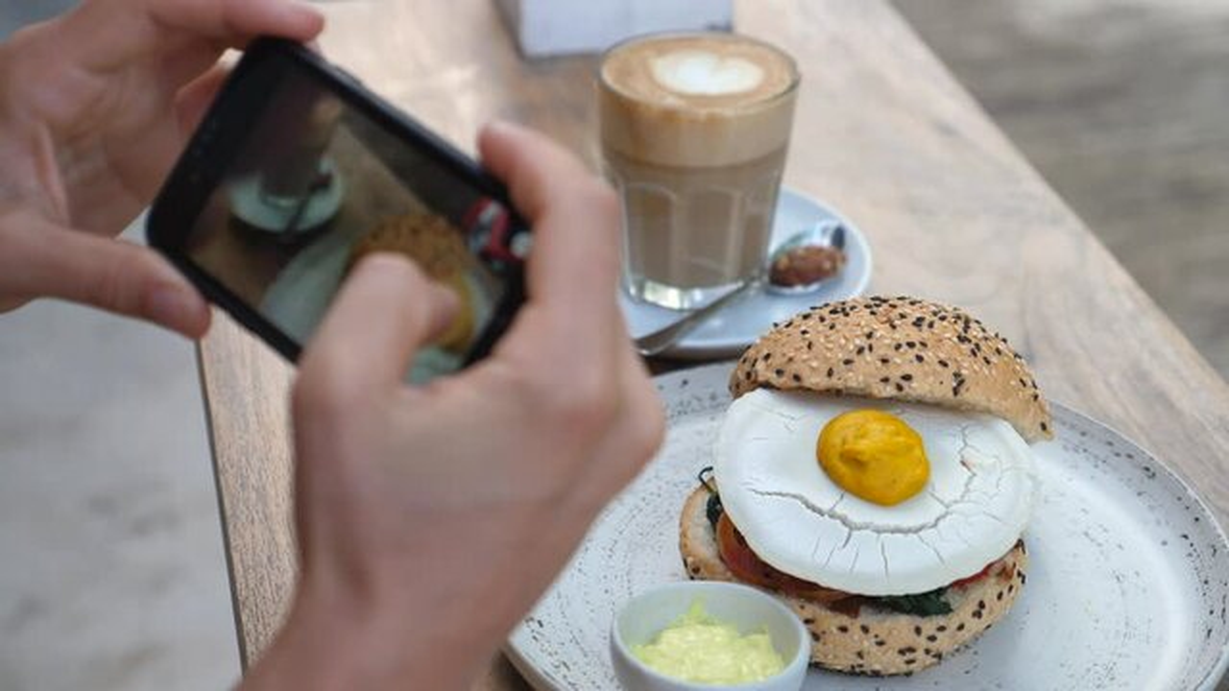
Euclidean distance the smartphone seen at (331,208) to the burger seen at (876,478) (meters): 0.213
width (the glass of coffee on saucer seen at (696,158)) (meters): 0.076
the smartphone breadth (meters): 0.081
